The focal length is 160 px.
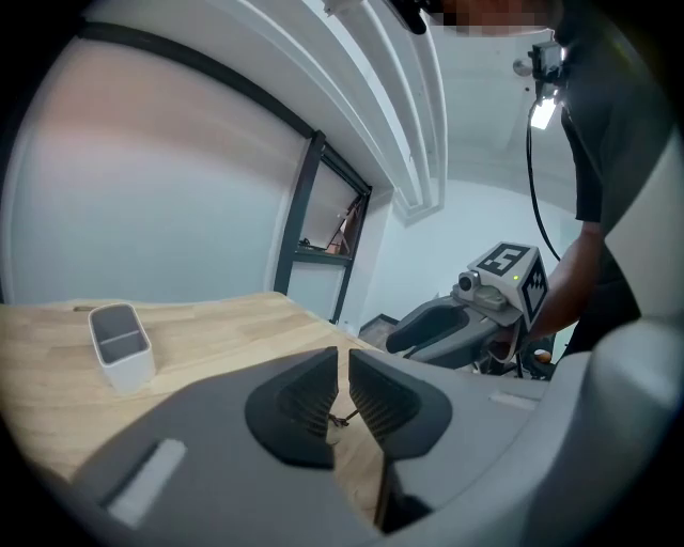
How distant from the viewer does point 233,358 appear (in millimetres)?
276

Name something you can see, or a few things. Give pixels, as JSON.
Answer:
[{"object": "glasses", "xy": [340, 418]}]

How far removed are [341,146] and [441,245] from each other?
2.11 m

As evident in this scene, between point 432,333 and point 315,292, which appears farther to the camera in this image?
point 315,292

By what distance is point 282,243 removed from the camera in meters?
1.07

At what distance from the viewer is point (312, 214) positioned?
1.46 m

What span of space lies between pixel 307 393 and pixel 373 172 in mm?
1748

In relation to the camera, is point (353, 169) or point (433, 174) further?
point (433, 174)

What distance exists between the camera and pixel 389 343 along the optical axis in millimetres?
167

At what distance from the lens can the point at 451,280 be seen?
224.5 cm

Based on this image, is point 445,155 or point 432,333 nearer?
point 432,333

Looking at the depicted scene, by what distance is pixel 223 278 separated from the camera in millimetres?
831

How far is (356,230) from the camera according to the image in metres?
1.88

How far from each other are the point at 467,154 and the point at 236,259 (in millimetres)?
3521

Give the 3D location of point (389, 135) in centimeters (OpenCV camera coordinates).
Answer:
(40.6, -114.8, 108.6)

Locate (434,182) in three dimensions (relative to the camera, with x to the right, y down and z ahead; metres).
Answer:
(1.475, -1.410, 2.150)

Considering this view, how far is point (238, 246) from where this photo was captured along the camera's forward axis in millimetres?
860

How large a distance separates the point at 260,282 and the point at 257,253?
0.21m
